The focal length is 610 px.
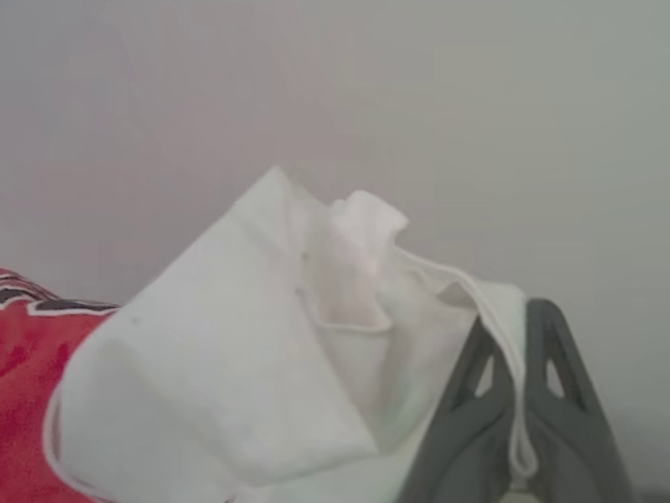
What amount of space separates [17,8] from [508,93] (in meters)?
0.20

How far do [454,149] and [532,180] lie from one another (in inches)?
1.51

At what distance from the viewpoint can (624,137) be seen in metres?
0.24

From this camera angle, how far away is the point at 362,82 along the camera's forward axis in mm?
261

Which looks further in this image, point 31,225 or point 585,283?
point 31,225

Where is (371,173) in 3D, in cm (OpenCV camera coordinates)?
(1.7, -3.6, 29.2)

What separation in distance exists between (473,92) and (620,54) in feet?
0.20

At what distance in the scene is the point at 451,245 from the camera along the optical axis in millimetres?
304

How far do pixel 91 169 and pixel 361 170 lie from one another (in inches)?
5.27

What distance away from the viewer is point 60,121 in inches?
12.63

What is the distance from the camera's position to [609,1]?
20.6 centimetres

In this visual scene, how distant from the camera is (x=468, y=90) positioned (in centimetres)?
24.9

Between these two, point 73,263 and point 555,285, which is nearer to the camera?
point 555,285

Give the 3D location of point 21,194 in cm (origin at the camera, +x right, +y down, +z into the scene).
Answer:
(-15.4, -3.0, 36.3)

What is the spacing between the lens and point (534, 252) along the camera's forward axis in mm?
292

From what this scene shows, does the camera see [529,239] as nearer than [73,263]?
Yes

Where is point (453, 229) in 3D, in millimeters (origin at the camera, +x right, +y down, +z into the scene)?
(56, -10, 298)

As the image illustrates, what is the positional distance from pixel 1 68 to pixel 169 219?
3.76 inches

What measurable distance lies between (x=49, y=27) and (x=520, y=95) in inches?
7.74

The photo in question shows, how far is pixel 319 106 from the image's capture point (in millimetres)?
276

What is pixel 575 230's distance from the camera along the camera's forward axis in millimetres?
277
